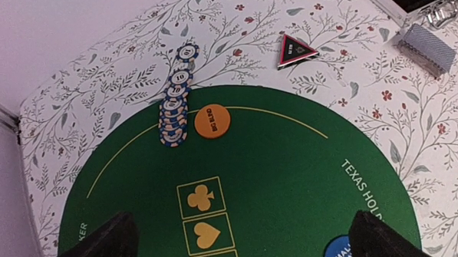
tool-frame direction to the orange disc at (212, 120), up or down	down
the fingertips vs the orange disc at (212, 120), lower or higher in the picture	lower
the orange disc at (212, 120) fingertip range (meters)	0.253
